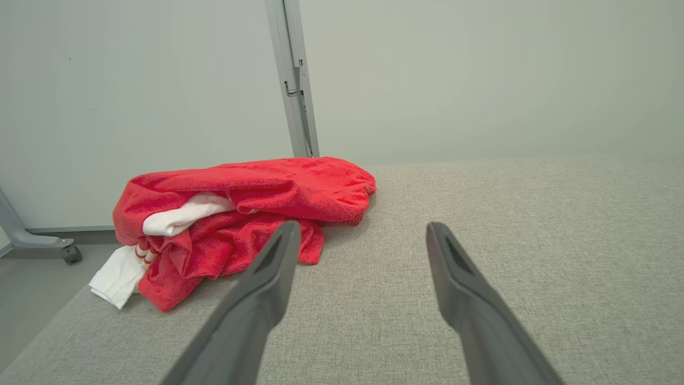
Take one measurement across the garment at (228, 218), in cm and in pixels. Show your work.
Real size ≈ 24.3 cm
Opposite edges: (140, 247), (369, 174)
Size in pixels = sqrt((369 - 140)^2 + (247 - 174)^2) = 240 px
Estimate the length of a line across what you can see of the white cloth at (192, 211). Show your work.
Real size ≈ 6.7 cm
Opposite edges: (144, 233), (225, 197)
Size in pixels = sqrt((225 - 144)^2 + (233 - 197)^2) = 89 px
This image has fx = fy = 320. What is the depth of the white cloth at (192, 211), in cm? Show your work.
Depth = focal length * real size / size in pixels = 320 * 6.7 / 89 = 24.1 cm
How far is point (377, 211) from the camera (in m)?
0.348
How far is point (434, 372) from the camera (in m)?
0.201
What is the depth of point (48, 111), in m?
0.728
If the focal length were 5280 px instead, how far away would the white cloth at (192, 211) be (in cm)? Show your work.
Depth = focal length * real size / size in pixels = 5280 * 6.7 / 89 = 397.5 cm
